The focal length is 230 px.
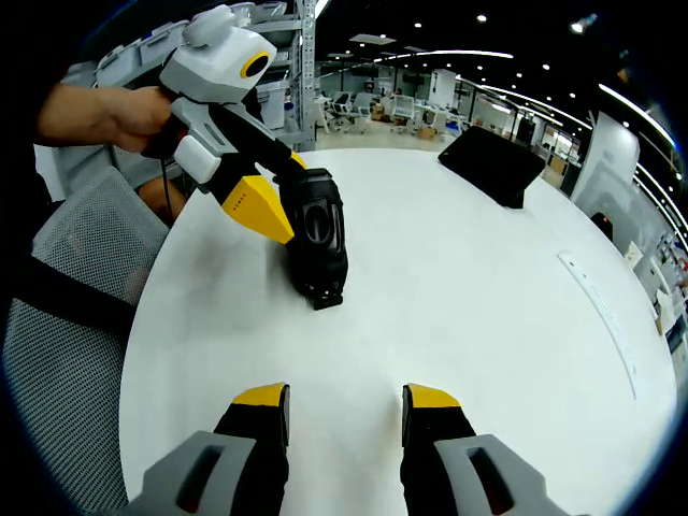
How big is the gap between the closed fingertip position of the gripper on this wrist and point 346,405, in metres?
0.02

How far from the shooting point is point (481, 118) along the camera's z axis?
360.7cm

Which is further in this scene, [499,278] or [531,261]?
[531,261]

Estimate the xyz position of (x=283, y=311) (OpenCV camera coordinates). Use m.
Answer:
(-0.050, 0.030, 0.175)

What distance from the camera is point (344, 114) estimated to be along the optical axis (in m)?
3.15

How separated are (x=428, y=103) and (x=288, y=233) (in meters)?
5.23

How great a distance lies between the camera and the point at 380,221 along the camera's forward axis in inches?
10.50

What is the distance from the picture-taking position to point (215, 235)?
0.25m

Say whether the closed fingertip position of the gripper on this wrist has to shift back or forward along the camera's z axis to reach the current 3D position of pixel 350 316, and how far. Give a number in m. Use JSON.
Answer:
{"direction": "forward", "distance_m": 0.050}

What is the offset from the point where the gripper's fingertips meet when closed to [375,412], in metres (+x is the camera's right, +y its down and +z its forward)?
(0.015, 0.027, 0.000)

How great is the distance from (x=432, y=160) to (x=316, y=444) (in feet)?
1.88

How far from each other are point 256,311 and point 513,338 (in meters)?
0.23

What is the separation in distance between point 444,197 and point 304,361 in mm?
322

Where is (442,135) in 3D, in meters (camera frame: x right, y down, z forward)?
(1.829, -2.625, 3.504)

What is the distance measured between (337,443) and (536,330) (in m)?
0.21

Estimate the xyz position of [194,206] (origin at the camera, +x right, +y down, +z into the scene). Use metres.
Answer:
(-0.257, -0.112, 0.310)

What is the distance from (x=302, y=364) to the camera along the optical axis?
0.480ft

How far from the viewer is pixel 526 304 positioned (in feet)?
0.62

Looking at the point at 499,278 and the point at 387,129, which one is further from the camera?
the point at 387,129

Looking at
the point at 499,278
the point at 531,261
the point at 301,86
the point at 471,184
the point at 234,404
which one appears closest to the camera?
the point at 234,404

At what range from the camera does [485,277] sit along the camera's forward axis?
212 millimetres

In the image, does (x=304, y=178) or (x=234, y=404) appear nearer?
(x=234, y=404)

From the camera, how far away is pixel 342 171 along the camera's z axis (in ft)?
1.24

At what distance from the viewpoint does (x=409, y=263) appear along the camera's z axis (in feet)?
0.72

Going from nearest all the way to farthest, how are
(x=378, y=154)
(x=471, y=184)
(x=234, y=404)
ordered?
(x=234, y=404) < (x=471, y=184) < (x=378, y=154)

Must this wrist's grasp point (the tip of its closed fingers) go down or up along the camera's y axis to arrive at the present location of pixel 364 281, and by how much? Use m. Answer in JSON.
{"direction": "up", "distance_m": 0.055}

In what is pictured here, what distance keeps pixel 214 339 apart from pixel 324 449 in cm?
11.5
